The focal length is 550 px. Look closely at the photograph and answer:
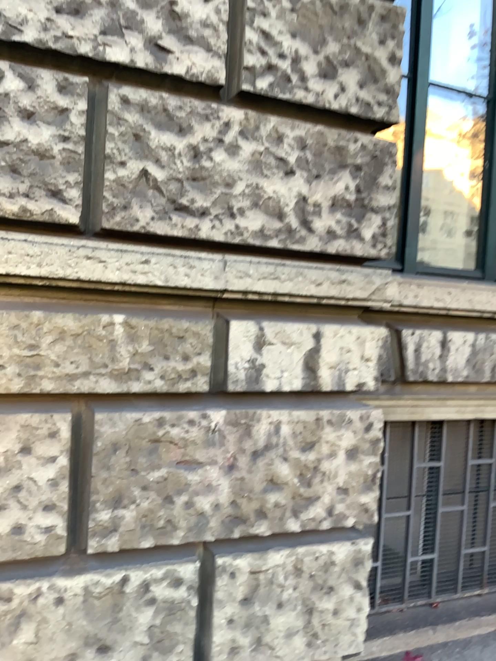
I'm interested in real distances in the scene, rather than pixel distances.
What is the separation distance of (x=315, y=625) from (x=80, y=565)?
925 mm

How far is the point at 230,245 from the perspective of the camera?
1.88 meters

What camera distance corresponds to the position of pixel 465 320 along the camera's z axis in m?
2.69

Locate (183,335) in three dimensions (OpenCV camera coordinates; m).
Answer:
(-0.21, 0.04, 1.82)

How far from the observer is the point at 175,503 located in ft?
6.01

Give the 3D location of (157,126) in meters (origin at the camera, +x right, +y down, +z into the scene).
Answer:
(-0.29, -0.63, 1.77)

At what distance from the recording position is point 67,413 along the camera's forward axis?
1686mm

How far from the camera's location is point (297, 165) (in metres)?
1.96

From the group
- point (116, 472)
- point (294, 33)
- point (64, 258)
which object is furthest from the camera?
point (294, 33)

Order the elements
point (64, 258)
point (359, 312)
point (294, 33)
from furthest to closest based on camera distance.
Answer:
point (359, 312) > point (294, 33) > point (64, 258)

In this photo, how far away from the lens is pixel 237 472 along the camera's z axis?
1.92m

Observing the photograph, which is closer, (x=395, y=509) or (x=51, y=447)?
(x=51, y=447)

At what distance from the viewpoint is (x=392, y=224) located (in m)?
2.12

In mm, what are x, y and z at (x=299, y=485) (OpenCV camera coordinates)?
(192, 591, 2012)

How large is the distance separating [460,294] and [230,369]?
1.27 m

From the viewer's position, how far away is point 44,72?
1.63 m

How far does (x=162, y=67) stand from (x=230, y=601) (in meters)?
1.81

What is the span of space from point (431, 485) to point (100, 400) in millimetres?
1934

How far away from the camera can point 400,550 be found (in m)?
2.83

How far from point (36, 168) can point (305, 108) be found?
0.95 m

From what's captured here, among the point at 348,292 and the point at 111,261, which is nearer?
the point at 111,261

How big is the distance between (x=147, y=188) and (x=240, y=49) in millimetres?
577

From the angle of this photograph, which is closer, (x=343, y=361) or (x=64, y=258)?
(x=64, y=258)
